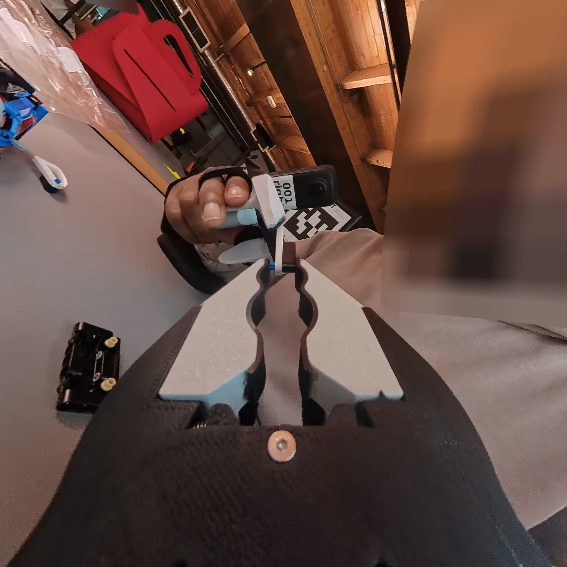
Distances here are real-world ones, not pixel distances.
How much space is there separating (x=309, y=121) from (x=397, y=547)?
472.6 cm

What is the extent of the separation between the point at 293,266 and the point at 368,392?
8.8cm

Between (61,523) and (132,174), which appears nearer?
(61,523)

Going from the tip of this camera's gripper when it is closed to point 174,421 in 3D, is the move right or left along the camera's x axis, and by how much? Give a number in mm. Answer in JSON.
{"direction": "left", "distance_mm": 27}

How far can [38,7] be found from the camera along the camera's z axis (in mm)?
429

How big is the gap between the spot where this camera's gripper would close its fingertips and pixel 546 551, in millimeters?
268

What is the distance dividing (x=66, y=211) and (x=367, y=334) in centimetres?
29.9

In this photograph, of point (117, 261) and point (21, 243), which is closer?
point (21, 243)

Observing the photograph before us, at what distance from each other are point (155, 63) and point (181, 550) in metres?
1.101

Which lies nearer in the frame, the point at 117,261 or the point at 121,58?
the point at 117,261

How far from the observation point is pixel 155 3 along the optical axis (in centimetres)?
470.4

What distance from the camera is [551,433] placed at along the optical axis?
0.617 ft

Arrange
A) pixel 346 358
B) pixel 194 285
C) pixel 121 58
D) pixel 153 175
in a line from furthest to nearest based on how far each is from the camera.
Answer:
pixel 121 58 > pixel 153 175 > pixel 194 285 > pixel 346 358

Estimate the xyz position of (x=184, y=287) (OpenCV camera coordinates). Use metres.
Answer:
(-0.142, 0.006, 0.340)

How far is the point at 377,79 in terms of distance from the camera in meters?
2.951

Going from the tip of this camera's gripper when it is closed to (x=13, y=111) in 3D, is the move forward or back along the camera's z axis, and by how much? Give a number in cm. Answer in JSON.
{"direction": "forward", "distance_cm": 3.3}

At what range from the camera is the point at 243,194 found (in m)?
0.172

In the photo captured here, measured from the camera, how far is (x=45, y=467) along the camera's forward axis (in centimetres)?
10.0

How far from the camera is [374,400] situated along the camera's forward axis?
63 mm

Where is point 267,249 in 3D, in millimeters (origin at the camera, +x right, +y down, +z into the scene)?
(-14, -29, 204)

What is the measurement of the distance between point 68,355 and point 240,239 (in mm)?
156

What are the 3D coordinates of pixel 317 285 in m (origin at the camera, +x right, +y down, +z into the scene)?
(0.015, 0.001, 0.109)

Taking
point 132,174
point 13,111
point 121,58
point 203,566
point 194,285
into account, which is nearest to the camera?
point 203,566

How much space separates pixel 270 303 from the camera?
390mm

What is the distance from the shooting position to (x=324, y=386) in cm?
6.9

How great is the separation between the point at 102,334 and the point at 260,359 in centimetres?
14.3

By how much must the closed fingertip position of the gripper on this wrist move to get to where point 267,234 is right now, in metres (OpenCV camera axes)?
(-0.012, -0.024, 0.031)
